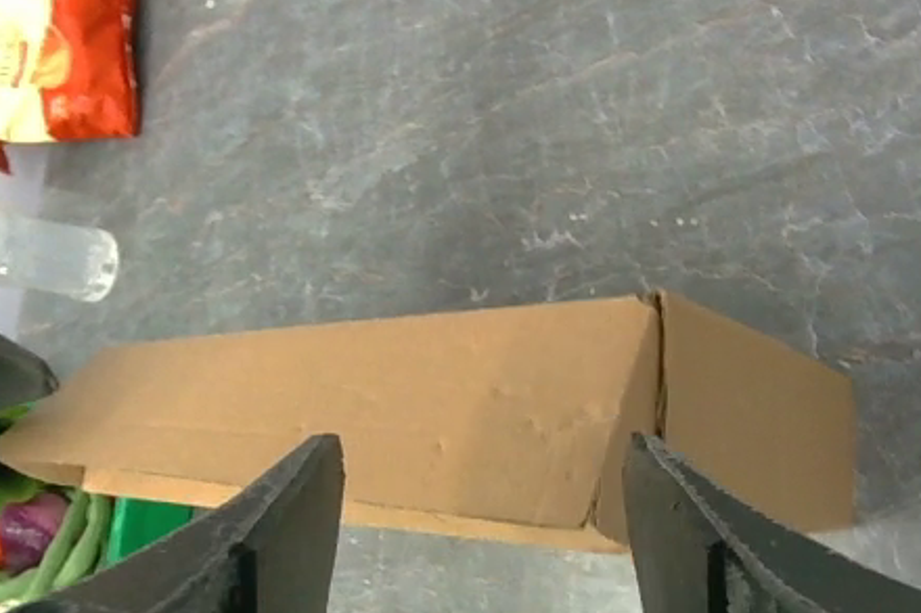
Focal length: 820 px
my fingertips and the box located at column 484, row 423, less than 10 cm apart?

Yes.

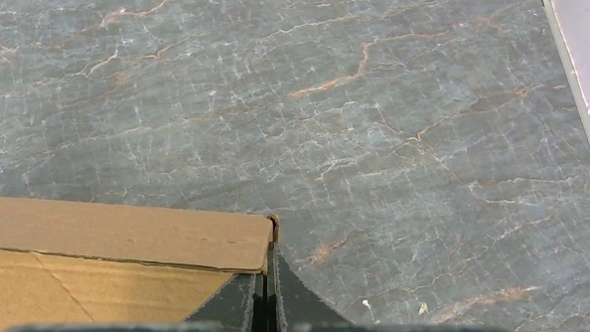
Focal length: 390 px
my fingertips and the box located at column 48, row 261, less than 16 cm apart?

Yes.

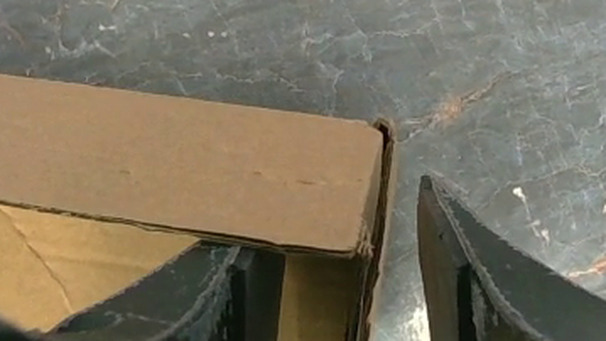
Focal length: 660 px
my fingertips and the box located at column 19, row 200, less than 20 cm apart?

Yes.

